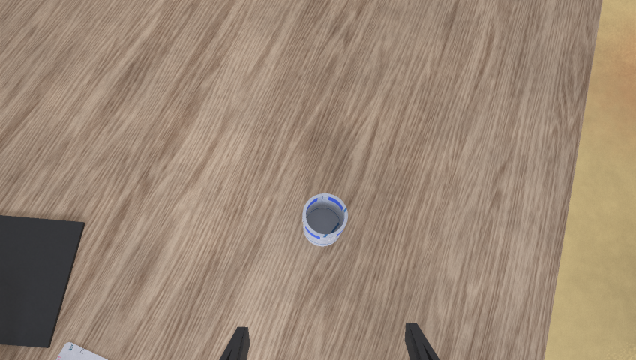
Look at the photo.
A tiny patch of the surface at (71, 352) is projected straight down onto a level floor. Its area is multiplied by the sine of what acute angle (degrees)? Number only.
90
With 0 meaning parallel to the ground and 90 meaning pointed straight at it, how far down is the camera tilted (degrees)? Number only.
70
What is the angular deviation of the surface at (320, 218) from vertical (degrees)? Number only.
90
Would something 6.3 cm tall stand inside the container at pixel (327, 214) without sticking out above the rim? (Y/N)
N
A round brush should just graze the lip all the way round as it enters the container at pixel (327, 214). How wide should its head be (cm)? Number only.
2.9
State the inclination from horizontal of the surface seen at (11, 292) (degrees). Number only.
0
